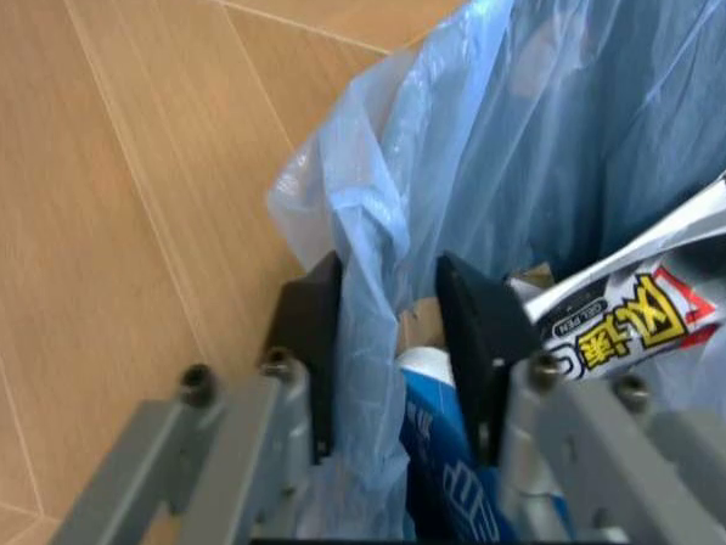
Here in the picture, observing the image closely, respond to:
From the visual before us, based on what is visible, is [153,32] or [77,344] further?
[153,32]

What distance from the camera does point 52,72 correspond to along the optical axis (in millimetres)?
397

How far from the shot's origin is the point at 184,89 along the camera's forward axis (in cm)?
40.3

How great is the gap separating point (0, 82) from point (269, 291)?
316 millimetres

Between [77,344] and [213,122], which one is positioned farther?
[213,122]

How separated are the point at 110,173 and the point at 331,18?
25.9 centimetres

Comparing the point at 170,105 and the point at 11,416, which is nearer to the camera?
the point at 11,416

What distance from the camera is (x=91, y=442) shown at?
12.43 inches

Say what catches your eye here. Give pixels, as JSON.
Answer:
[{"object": "silver wrapper", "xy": [637, 314]}]

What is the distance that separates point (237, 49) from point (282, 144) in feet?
0.33

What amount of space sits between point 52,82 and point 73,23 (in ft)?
0.19

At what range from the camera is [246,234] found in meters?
0.37

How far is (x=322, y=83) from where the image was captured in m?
0.42

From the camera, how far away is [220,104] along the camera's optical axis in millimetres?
402

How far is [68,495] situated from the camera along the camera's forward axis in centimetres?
30.7

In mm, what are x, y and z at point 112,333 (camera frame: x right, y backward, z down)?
(-218, -338, 40)

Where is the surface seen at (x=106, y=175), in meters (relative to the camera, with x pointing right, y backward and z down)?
(-0.244, -0.373, -0.069)

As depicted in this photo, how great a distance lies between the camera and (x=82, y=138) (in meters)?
0.38
